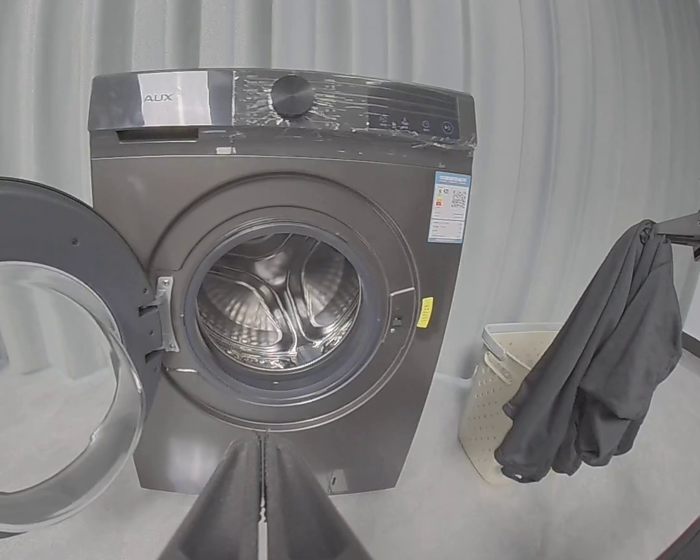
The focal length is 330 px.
Can you tell how far the spot at <537, 347> is from the camera?
(a) 198.9 cm (b) 96.1 cm
Answer:
b
Can you tell how far the spot at <478, 185> is from the camera?
(a) 240.6 cm (b) 159.3 cm (c) 105.5 cm (d) 69.8 cm
Answer:
c
Can you tell how far the spot at <381, 352> is from the camera?
(a) 59.1 cm (b) 119.7 cm
Answer:
a
Can you tell how far the spot at <1, 195> is from the camera?
(a) 18.7 cm (b) 2.2 cm (c) 9.1 cm (d) 4.5 cm
Answer:
a
Can you tell how far the spot at <458, 397> is from the camera?
(a) 66.8 cm (b) 38.7 cm (c) 115.3 cm (d) 198.9 cm
Answer:
c
Can you tell how far the spot at <264, 48> is from the camera?
(a) 40.8 cm (b) 78.5 cm
Answer:
b
what depth is the spot at <426, 243> at
(a) 53.9 cm (b) 25.8 cm (c) 112.7 cm (d) 235.6 cm
Answer:
a
